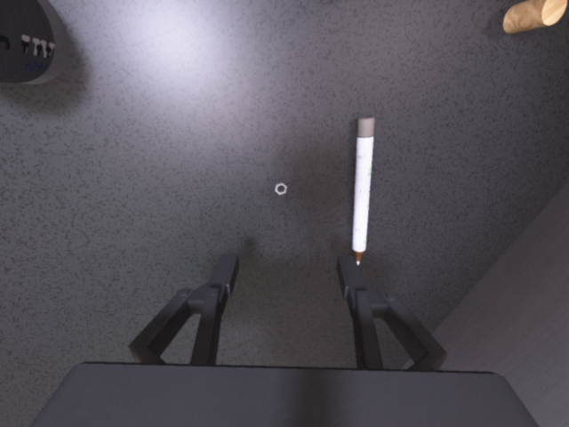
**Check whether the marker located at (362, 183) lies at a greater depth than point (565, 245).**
No.

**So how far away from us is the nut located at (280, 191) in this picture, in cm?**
Close to 22.2 cm.

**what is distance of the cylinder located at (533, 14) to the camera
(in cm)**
The camera is 17.9 cm from the cylinder located at (533, 14).

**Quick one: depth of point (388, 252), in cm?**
Maybe 28.1 cm.

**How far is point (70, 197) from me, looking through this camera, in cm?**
Point (70, 197) sits about 19.5 cm away.

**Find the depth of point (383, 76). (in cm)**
Point (383, 76) sits about 20.0 cm away.

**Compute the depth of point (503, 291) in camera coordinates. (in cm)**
47.3 cm, roughly.

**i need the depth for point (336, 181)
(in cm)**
Depth: 23.1 cm.

